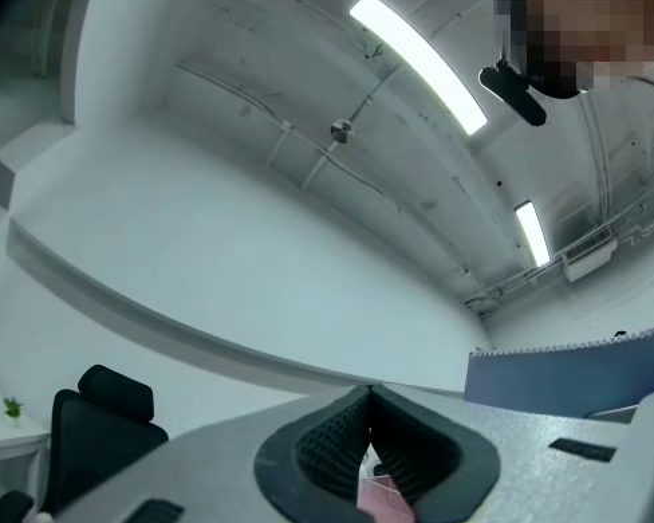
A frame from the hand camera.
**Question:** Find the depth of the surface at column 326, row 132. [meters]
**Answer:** 1.931 m.

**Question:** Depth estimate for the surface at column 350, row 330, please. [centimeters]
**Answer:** 144.7 cm.

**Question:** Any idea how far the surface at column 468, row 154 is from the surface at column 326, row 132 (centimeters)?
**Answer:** 144.0 cm.

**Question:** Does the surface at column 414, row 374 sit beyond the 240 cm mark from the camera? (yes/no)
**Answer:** No.

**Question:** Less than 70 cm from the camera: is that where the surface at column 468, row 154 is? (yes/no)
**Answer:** No.

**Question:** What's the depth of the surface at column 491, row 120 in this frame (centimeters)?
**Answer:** 149.9 cm.

